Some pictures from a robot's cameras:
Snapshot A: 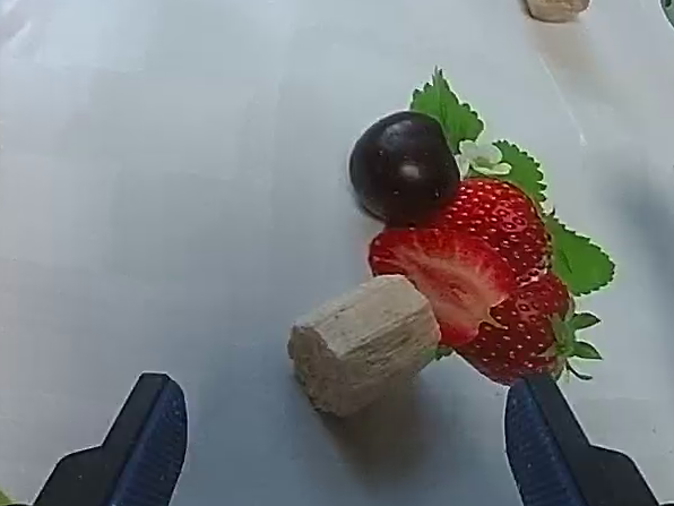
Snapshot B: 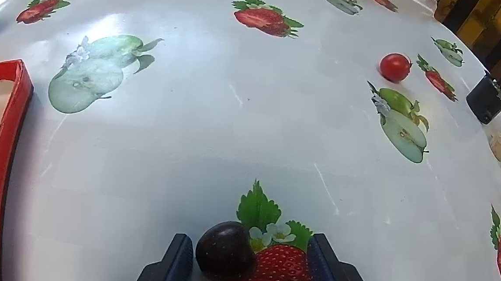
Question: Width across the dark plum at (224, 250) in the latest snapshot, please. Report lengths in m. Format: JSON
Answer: {"answer_m": 0.025}

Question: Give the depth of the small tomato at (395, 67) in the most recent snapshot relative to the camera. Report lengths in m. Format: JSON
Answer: {"answer_m": 0.237}

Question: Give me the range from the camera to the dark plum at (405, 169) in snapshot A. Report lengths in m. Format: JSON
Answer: {"answer_m": 0.167}

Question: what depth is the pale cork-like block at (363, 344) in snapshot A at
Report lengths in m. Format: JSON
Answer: {"answer_m": 0.141}

